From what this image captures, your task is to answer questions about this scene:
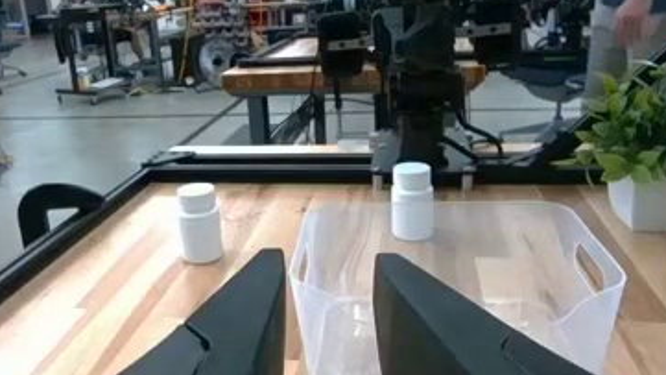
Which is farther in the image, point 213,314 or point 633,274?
point 633,274

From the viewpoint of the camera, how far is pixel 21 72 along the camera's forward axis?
483.4 cm

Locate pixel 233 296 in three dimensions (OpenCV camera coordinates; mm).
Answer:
(-14, 15, 83)

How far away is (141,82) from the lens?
4820 mm

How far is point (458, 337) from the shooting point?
0.07 meters

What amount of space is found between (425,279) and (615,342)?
0.41m

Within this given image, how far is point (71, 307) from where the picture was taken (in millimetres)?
522

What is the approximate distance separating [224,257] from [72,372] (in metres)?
0.21

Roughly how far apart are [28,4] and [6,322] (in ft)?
16.58

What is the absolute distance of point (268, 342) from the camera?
0.254 feet

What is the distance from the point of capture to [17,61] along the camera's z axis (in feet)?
15.85

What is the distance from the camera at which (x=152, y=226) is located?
697 millimetres

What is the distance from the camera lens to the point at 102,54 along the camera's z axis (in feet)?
16.04

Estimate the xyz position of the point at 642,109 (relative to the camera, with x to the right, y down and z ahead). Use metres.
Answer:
(0.300, -0.076, 0.605)

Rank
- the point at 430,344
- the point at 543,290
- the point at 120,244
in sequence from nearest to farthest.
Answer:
1. the point at 430,344
2. the point at 543,290
3. the point at 120,244

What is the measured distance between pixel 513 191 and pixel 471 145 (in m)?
0.12

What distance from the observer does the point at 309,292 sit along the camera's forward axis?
0.38 meters

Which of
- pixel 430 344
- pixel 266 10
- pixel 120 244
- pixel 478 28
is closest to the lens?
pixel 430 344

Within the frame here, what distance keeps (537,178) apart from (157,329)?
514 mm

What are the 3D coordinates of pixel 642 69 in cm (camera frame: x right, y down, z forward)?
(31.9, -12.2, 64.3)

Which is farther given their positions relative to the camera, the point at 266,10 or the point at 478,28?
the point at 266,10

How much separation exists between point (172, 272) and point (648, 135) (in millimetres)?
479

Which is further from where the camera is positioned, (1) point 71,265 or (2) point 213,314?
(1) point 71,265
